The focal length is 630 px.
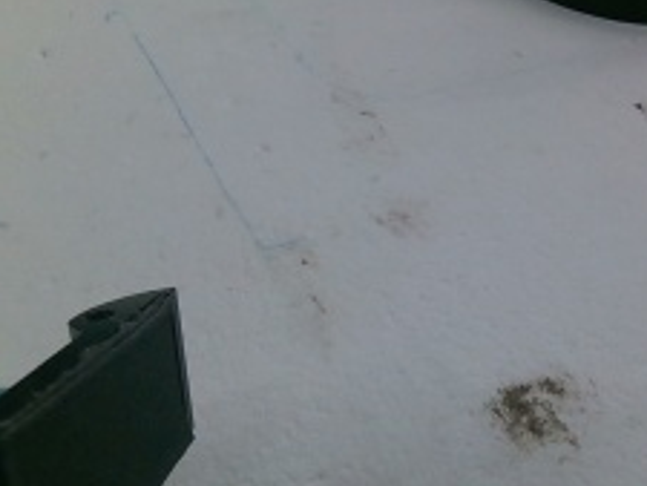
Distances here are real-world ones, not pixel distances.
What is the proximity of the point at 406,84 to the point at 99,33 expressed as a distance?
12.1cm

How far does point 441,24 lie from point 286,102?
0.308ft

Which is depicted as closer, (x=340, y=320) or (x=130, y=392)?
(x=130, y=392)

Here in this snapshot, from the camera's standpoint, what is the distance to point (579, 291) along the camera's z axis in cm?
17.7

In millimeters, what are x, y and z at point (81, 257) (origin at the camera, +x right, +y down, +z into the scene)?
(-65, 4, 185)

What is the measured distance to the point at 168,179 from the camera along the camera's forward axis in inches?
8.15

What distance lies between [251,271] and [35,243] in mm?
60

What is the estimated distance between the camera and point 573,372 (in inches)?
6.22

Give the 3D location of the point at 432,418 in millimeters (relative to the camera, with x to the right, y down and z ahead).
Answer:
(27, 43, 149)

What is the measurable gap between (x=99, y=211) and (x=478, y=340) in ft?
0.384

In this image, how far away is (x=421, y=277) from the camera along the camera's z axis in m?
0.181

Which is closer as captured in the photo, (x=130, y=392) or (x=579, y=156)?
(x=130, y=392)

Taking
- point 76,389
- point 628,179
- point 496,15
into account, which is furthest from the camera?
point 496,15

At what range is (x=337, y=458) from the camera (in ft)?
0.469

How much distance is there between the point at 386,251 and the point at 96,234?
83 mm

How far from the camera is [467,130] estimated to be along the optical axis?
23.0 cm

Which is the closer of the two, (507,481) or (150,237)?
(507,481)

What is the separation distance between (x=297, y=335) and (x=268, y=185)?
0.059 metres

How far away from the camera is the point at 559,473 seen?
139 mm

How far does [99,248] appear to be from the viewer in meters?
0.187

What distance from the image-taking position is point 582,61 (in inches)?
10.55

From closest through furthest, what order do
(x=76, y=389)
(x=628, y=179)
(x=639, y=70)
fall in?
(x=76, y=389) < (x=628, y=179) < (x=639, y=70)

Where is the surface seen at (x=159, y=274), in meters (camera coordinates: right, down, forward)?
(-0.044, 0.009, 0.181)
